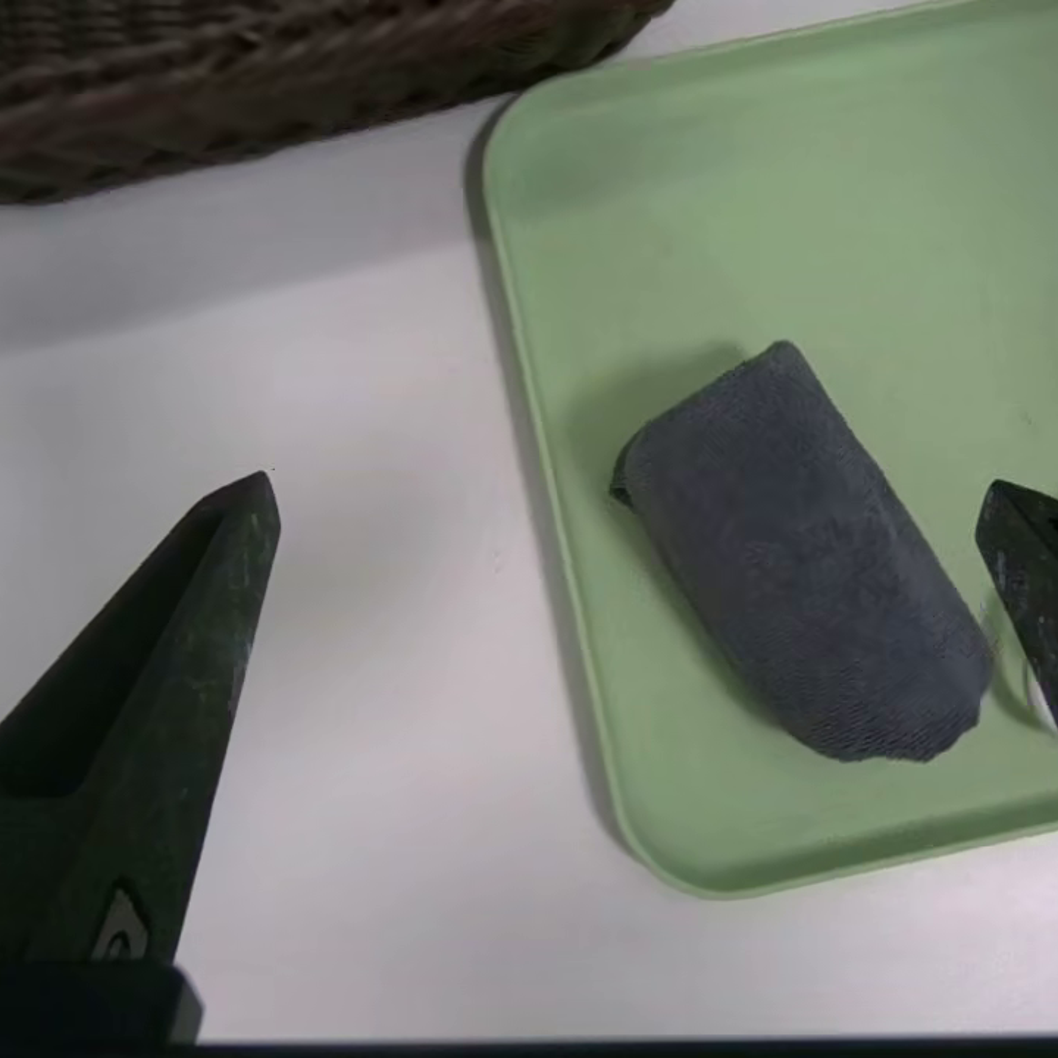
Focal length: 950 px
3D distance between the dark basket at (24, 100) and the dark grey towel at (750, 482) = 8.0in
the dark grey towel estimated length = 4.5in
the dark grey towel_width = 2.6in
